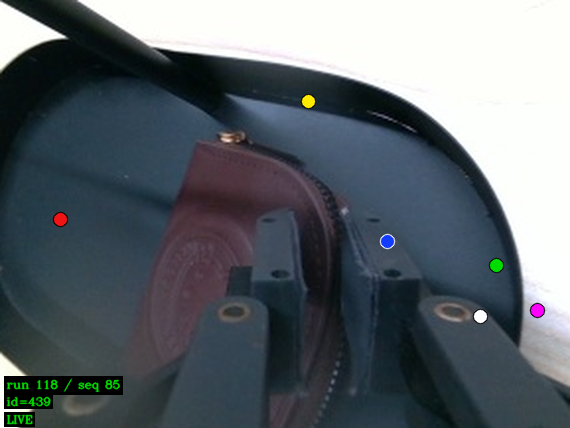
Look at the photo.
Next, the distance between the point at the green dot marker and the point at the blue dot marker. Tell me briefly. 2.5 in
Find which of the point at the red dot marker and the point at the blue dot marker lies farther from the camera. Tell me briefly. It would be the point at the red dot marker.
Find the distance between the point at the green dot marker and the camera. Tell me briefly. Estimated at 5.3 in.
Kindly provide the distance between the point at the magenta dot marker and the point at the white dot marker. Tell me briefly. ~2.9 in
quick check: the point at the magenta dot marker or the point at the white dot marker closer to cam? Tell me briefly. The point at the white dot marker sits closer.
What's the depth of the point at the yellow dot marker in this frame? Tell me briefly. Roughly 6.8 in from the viewpoint.
